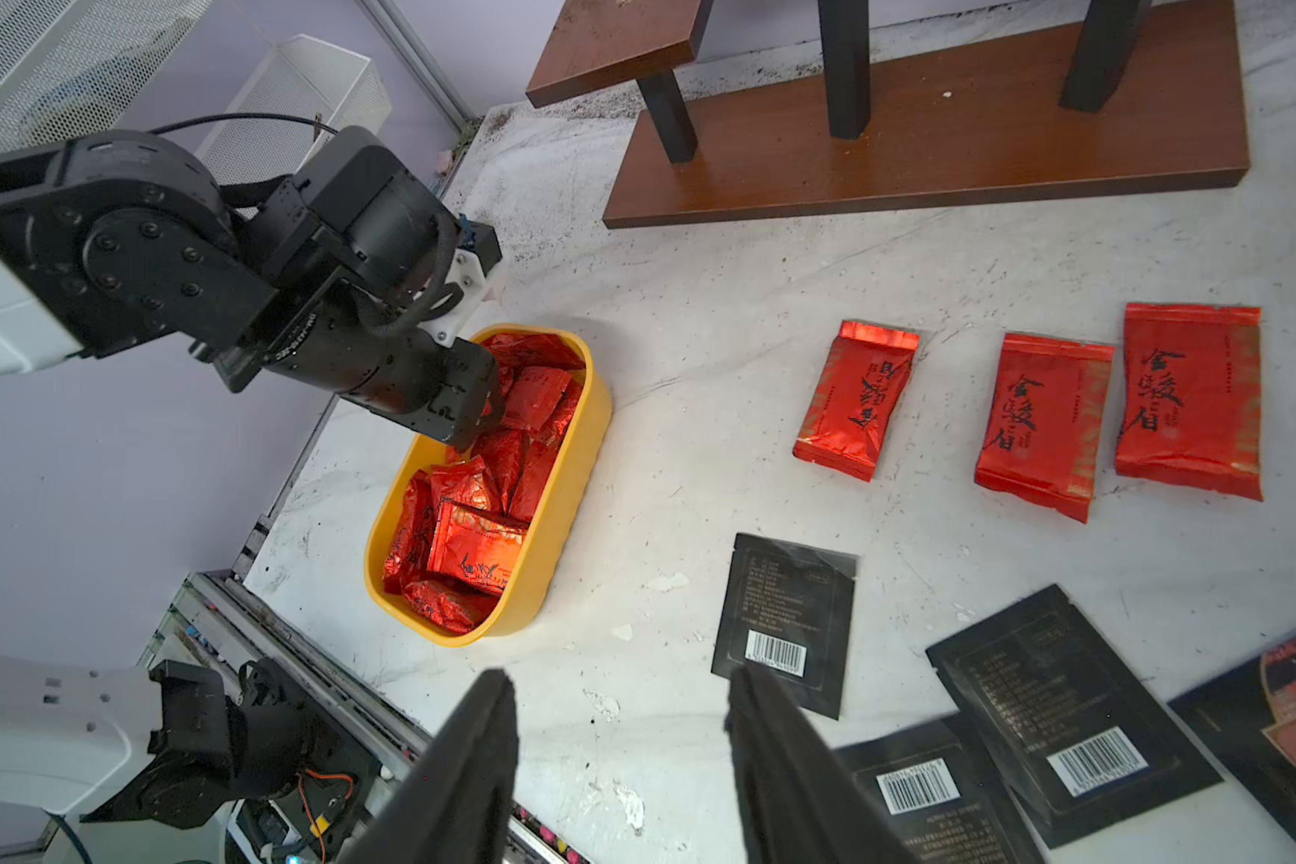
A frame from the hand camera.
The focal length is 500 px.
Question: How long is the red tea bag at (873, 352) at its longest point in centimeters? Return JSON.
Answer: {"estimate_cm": 10.4}

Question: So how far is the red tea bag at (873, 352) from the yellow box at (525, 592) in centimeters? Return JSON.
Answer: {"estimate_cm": 29.8}

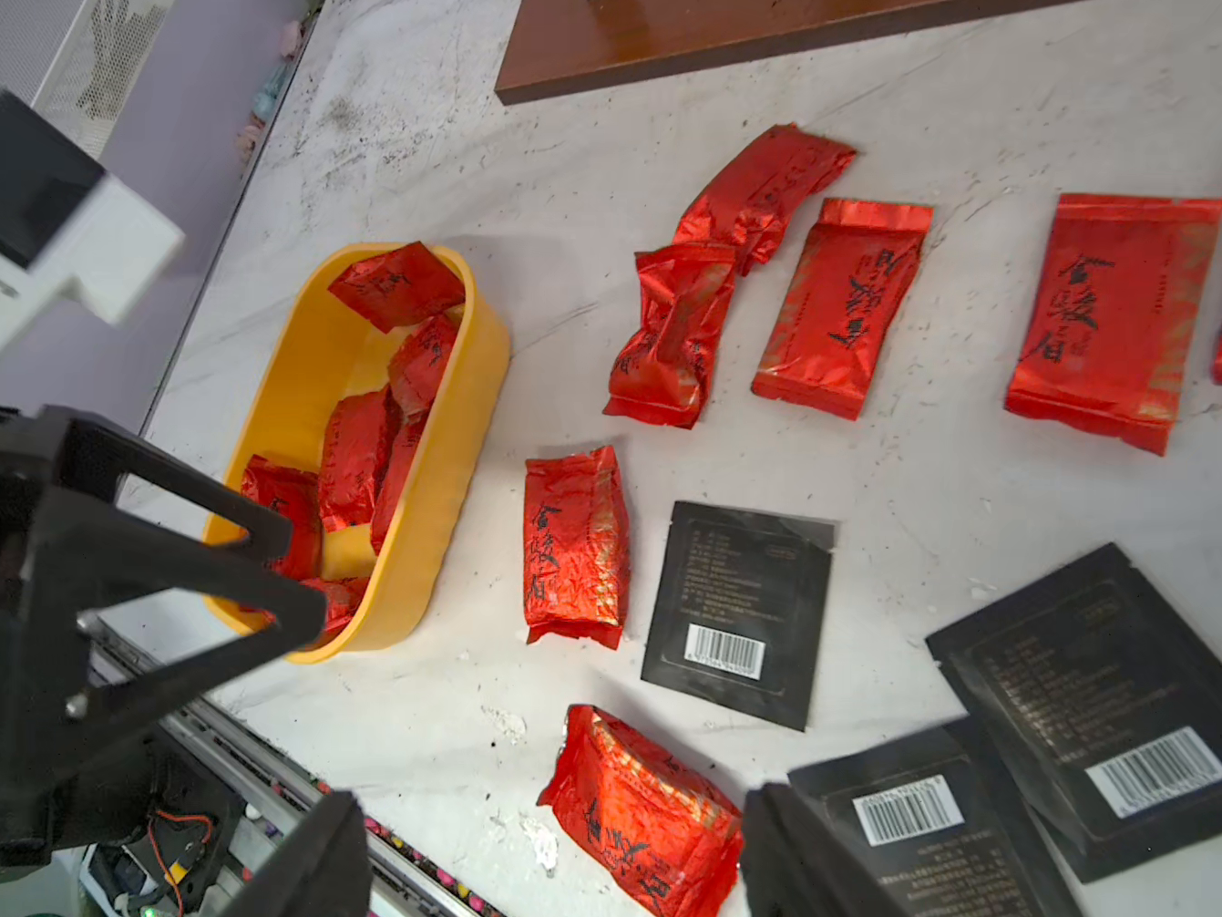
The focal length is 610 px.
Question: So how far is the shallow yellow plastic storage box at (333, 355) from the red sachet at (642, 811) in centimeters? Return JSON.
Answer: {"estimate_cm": 35.0}

